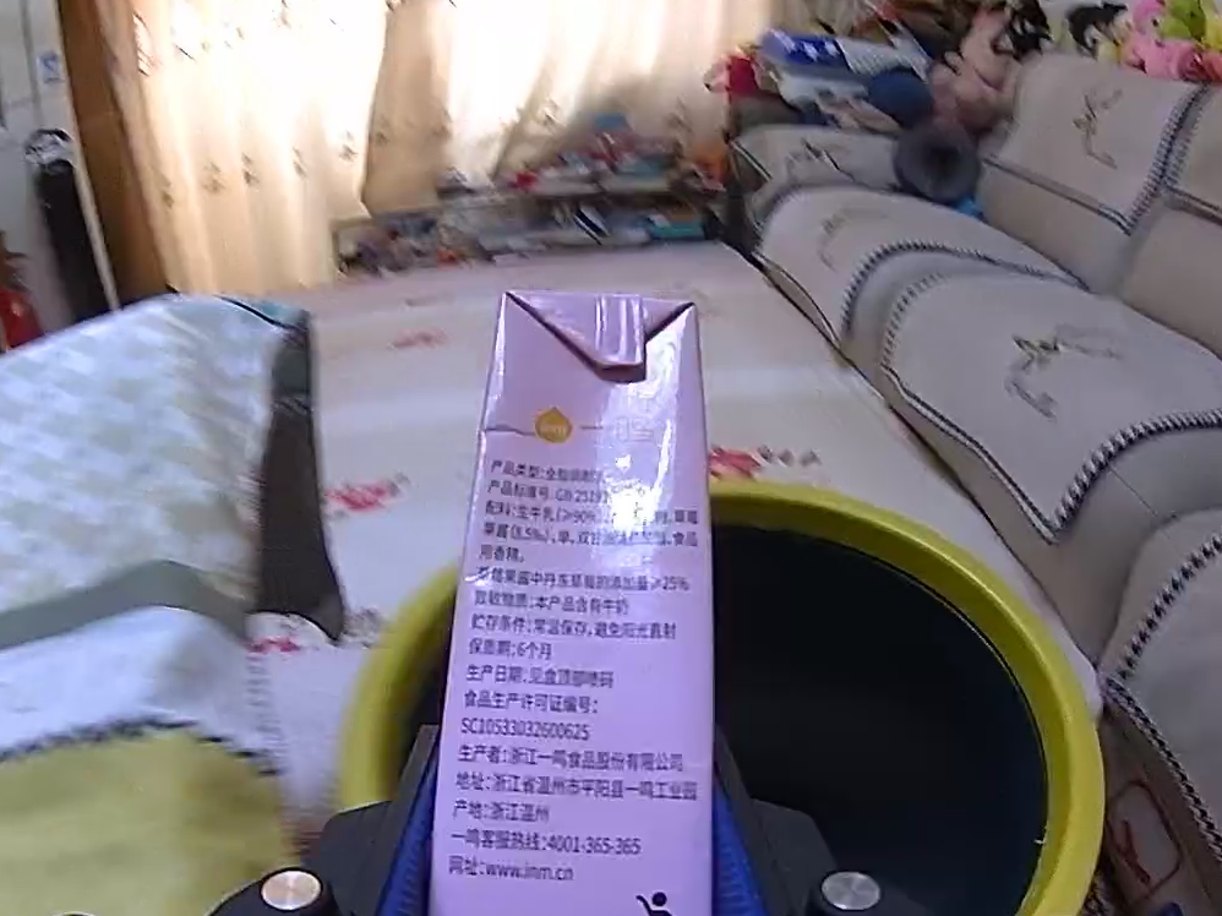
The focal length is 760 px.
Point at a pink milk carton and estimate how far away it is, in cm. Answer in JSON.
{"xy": [576, 645], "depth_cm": 11.0}
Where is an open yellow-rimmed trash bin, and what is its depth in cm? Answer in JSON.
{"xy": [1053, 694], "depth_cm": 20.2}
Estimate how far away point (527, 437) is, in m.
0.126
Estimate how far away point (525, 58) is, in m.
2.198
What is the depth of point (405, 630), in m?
0.247
